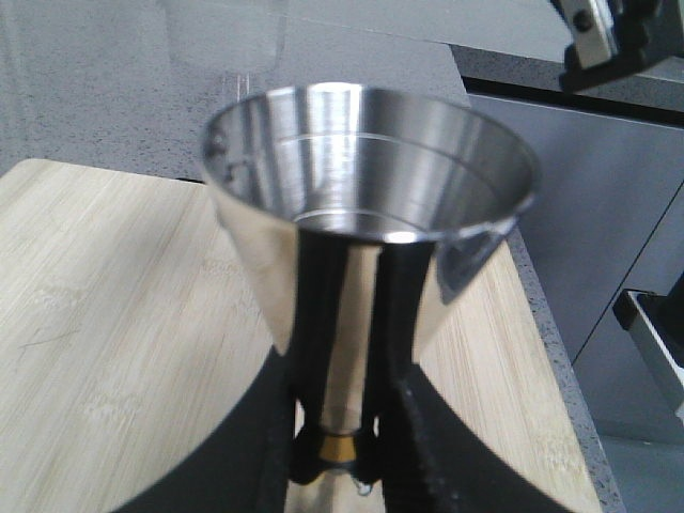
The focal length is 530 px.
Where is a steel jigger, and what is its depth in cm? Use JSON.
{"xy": [364, 200], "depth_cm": 12.7}
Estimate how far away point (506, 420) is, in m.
0.204
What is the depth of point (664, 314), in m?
0.410
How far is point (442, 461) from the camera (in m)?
0.073
